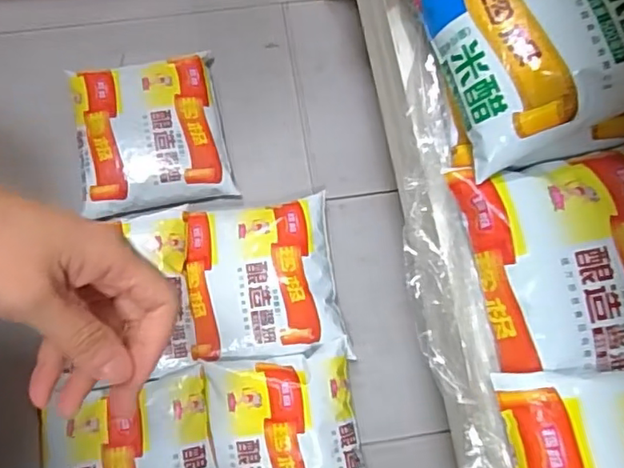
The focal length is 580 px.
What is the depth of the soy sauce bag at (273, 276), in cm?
47.5
